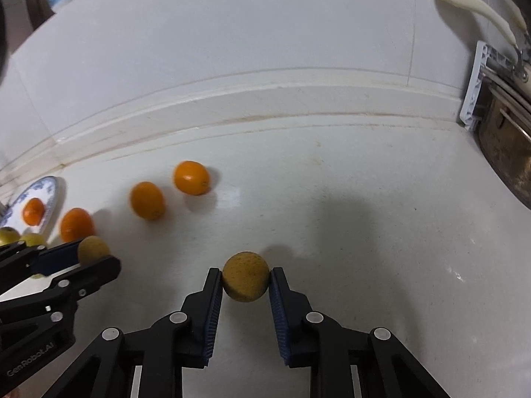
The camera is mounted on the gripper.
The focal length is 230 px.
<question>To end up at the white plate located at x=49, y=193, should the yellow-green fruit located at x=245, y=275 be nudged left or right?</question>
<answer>left</answer>
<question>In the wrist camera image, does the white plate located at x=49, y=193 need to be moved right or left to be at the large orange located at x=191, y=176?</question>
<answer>right</answer>
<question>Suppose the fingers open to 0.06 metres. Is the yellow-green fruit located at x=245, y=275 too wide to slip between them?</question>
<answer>No</answer>
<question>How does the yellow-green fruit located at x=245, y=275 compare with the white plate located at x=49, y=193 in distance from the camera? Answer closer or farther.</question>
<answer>closer</answer>
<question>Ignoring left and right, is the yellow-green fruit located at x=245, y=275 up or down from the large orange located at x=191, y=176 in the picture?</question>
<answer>down</answer>
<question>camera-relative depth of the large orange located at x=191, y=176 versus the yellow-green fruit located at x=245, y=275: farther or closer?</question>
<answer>farther</answer>
